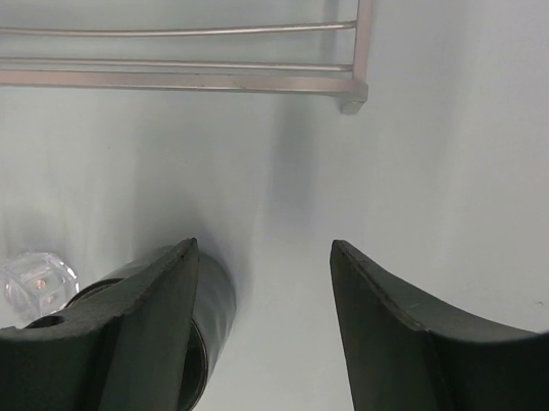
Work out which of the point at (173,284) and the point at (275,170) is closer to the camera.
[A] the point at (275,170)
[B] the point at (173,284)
[B]
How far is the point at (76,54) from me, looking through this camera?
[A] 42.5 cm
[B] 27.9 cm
[B]
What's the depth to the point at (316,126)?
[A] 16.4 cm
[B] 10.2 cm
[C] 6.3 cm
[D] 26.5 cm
[D]
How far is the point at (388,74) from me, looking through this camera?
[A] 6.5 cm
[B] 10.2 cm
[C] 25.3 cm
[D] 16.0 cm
[C]
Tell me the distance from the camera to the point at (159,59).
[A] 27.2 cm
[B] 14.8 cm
[A]
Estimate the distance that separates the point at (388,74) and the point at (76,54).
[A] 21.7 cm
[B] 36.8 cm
[A]
